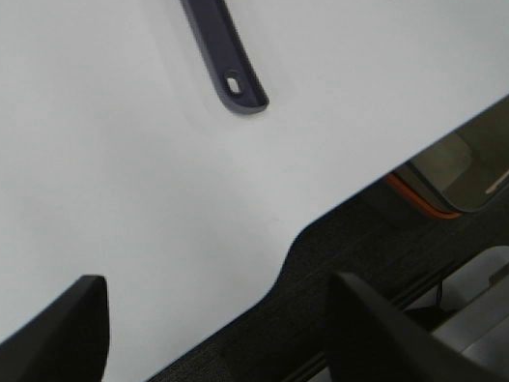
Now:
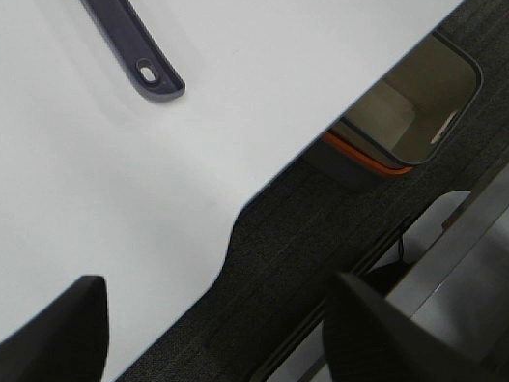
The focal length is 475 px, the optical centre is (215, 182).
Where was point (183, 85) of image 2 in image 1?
[266, 101]
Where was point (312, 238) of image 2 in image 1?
[345, 267]
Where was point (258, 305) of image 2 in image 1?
[280, 323]
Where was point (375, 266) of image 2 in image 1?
[410, 306]
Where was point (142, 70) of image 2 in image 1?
[229, 80]
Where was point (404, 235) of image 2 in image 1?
[444, 281]
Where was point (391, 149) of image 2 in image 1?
[442, 192]
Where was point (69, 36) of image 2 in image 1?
[164, 37]
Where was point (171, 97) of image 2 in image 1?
[253, 111]
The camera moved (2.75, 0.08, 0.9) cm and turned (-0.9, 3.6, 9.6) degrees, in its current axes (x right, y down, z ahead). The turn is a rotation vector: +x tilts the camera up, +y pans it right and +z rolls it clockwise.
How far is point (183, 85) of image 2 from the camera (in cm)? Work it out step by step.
In image 1: (266, 101)
Lens distortion: small
Corrected for the turn = (266, 101) rotated by (0.9, -3.6, -9.6) degrees = (221, 89)
Shift in x = 221 − 183 = 38 px
Pixels from centre = 221 − 215 = 6 px
Depth = (focal length × move right − pixels from centre × move ahead) ÷ shift = (475 × 2.75 − 6 × 0.9) ÷ 38 = (1306.25 − 5.4) ÷ 38 = 1300.85 ÷ 38 = 34.2 cm
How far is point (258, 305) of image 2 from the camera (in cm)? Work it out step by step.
In image 1: (280, 323)
Lens distortion: small
Corrected for the turn = (280, 323) rotated by (0.9, -3.6, -9.6) degrees = (271, 304)
Shift in x = 271 − 258 = 13 px
Pixels from centre = 271 − 215 = 56 px
Depth = (focal length × move right − pixels from centre × move ahead) ÷ shift = (475 × 2.75 − 56 × 0.9) ÷ 13 = (1306.25 − 50.4) ÷ 13 = 1255.85 ÷ 13 = 96.6 cm
